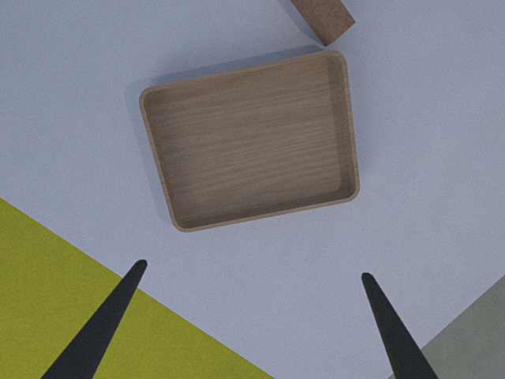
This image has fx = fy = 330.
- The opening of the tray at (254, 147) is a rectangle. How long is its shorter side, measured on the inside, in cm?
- 17.3 centimetres.
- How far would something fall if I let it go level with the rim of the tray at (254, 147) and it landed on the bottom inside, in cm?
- 2.3 centimetres.
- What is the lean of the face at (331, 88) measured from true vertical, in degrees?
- 90 deg.
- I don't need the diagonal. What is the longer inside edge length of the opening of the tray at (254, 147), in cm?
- 23.3 centimetres.
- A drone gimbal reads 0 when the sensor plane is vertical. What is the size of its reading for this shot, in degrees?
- 74 deg.
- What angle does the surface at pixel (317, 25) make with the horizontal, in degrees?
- 90 deg.
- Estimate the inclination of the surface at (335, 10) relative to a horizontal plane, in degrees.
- 0 deg.
